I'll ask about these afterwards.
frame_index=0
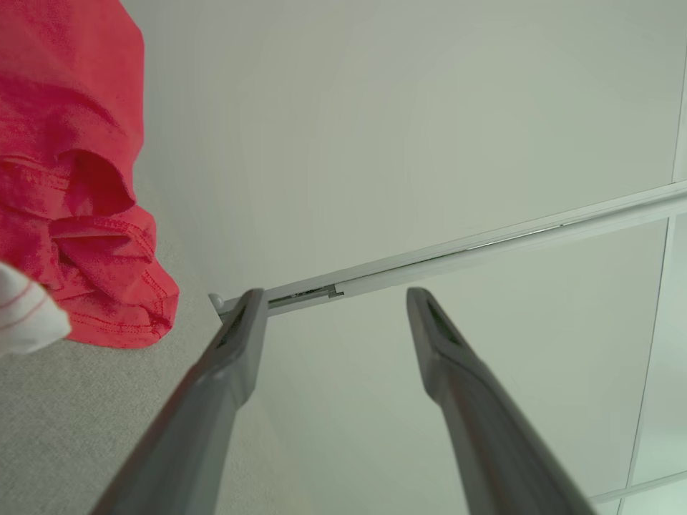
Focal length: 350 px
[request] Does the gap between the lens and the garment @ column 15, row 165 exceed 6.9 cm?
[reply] Yep
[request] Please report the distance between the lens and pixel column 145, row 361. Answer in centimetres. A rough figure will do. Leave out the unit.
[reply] 25
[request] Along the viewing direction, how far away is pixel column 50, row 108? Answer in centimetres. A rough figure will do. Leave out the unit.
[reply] 14
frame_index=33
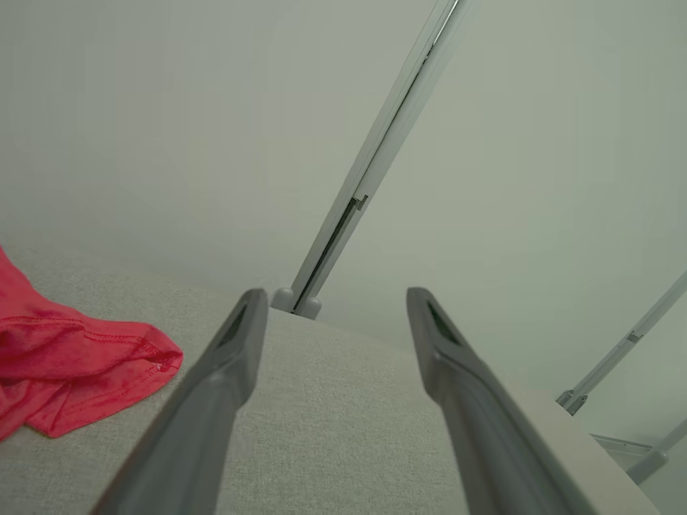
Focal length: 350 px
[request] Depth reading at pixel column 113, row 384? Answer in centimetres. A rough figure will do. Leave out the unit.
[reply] 24
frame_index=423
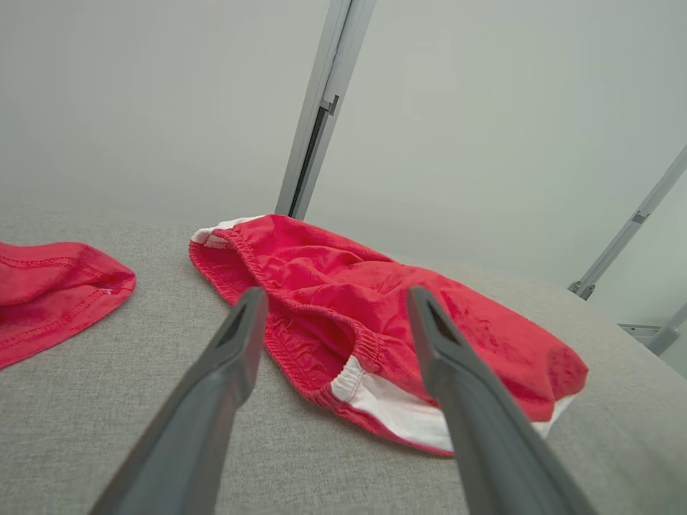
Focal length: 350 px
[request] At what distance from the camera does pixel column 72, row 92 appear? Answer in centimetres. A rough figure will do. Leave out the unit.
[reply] 53
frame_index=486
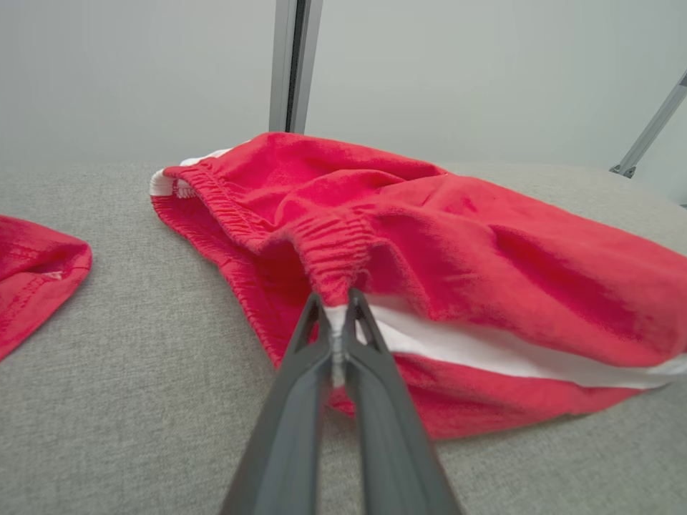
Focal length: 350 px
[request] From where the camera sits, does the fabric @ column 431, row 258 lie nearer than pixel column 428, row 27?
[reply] Yep
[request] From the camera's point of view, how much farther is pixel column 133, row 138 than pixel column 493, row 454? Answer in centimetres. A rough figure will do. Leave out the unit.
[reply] 41
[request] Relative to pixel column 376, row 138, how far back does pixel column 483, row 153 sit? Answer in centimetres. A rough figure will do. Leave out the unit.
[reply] 12
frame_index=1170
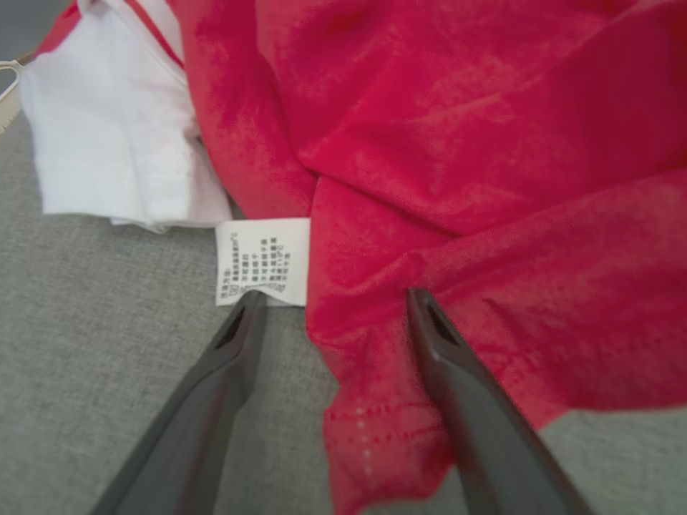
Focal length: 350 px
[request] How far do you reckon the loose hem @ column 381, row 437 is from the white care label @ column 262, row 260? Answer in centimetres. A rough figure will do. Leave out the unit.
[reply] 6
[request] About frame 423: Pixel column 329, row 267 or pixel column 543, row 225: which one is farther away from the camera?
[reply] pixel column 543, row 225
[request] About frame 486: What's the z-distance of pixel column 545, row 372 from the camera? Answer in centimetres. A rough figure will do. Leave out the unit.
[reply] 15
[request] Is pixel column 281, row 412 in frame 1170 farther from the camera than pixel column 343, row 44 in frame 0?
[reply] Nope
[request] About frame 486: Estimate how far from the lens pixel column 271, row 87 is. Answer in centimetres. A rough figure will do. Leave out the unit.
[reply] 58
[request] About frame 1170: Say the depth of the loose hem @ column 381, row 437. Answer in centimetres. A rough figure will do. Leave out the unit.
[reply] 8
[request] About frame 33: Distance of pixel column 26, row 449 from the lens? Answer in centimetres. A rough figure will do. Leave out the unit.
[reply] 18
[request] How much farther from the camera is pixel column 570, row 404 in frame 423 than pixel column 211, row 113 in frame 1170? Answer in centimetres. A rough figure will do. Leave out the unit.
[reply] 20
